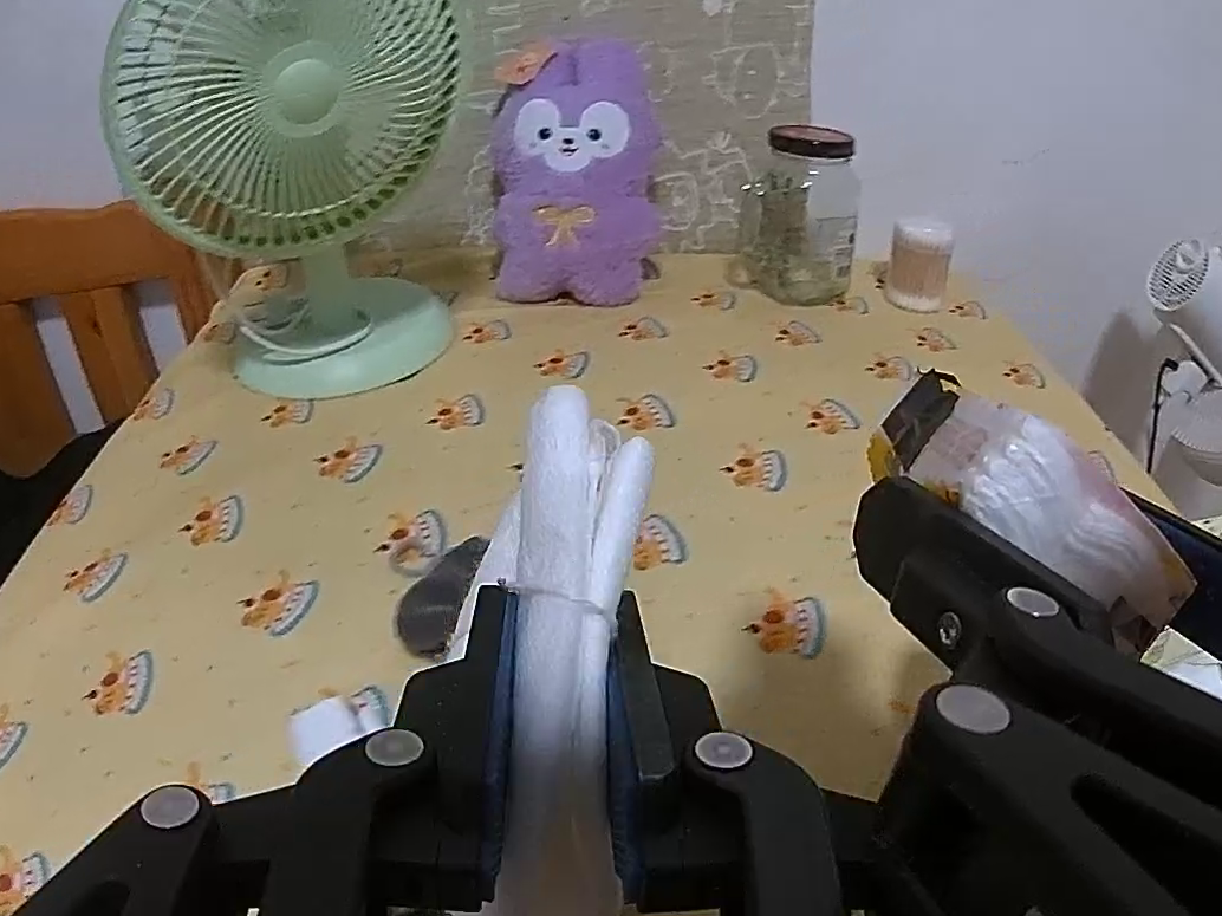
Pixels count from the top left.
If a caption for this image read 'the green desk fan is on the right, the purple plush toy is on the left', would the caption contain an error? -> yes
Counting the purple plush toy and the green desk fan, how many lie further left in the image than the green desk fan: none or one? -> none
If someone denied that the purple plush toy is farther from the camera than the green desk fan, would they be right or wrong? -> wrong
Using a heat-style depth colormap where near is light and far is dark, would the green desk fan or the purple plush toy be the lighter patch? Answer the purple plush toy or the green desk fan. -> the green desk fan
